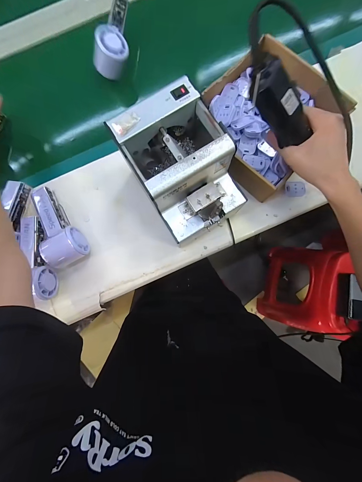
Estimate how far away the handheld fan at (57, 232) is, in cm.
36.1
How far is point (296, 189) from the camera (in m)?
0.376
